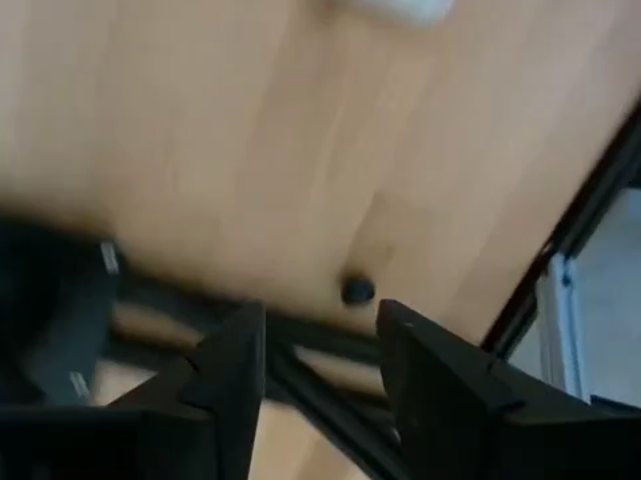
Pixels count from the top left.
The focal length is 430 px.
<question>Is the black frame rail at (586, 228) less than 52 cm from the gripper's fingertips?</question>
<answer>Yes.</answer>
